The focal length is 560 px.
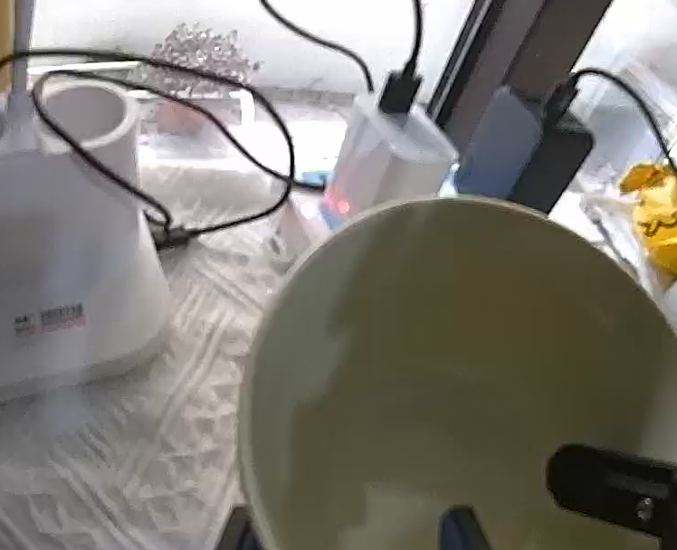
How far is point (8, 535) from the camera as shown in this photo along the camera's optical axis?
0.456 feet

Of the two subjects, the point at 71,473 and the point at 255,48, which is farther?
the point at 255,48

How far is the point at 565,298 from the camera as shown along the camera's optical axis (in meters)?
0.147

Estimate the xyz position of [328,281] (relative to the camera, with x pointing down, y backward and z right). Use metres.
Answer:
(0.002, -0.129, -0.002)

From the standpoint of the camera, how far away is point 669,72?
80.35 inches

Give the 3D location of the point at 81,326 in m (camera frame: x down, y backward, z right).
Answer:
(0.016, -0.191, -0.096)

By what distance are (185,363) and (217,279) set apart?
0.150 feet

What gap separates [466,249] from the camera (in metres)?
0.145

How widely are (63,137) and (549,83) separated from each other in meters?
0.368

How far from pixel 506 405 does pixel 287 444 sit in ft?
0.235

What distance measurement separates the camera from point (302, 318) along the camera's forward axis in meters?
0.124

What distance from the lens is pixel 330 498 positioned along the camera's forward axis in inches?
5.44

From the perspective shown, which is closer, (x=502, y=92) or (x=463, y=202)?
(x=463, y=202)

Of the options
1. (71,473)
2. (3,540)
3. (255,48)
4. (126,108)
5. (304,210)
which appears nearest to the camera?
(3,540)

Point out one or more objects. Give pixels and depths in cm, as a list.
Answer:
- white holder (36, 272): 18.5 cm
- cream bowl (471, 390): 16.2 cm

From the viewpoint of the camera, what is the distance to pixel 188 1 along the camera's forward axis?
5.051 feet

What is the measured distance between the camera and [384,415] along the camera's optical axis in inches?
6.11

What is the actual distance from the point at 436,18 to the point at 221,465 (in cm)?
183.9
